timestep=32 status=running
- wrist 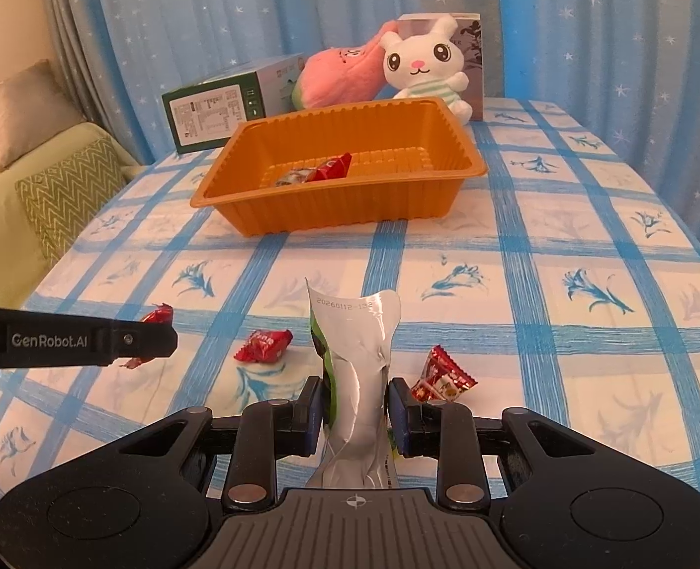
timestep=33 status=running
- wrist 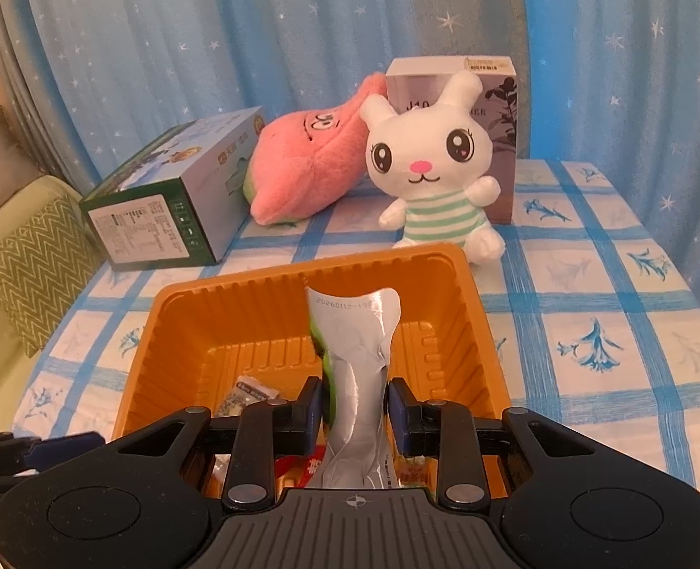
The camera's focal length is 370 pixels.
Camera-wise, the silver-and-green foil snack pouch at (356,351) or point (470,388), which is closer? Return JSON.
{"result": "silver-and-green foil snack pouch at (356,351)"}
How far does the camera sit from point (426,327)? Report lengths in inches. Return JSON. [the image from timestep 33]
{"result_in": 12.3}
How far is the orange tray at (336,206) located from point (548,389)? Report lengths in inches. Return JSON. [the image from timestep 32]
{"result_in": 9.3}
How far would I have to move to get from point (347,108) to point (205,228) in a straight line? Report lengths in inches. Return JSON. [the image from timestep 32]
{"result_in": 9.2}
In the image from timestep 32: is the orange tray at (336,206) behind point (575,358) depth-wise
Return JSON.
{"result": true}
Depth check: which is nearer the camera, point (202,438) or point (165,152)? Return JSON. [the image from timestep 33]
{"result": "point (202,438)"}
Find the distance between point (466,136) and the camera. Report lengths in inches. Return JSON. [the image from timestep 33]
{"result_in": 11.6}
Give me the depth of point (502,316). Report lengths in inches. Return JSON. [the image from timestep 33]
{"result_in": 12.4}
